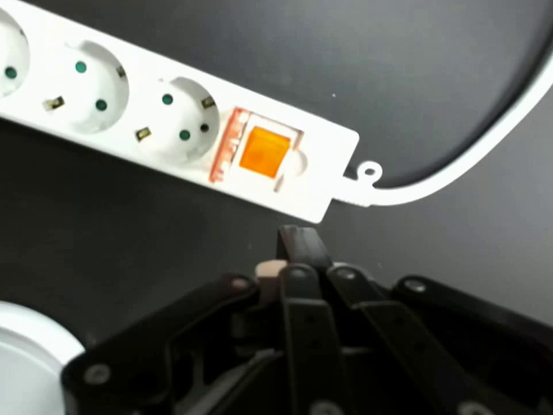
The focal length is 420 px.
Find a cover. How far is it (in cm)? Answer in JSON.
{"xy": [227, 147], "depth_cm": 19.7}
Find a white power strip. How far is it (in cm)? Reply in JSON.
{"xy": [316, 202], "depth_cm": 21.3}
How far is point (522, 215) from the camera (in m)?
0.27
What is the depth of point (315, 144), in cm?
20.2
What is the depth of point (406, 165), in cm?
25.0
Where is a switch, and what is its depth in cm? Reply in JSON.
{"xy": [265, 151], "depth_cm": 20.0}
